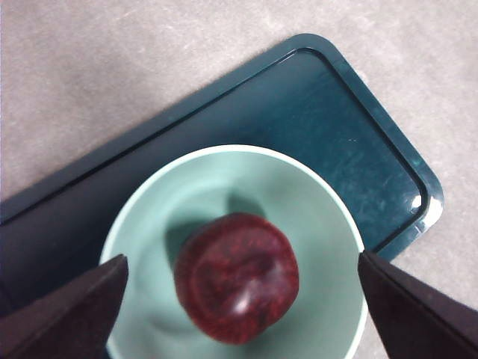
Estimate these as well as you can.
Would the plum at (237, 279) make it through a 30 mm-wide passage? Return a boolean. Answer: false
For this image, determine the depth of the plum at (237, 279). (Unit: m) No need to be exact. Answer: approx. 0.15 m
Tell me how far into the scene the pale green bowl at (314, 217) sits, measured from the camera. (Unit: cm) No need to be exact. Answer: approx. 18 cm
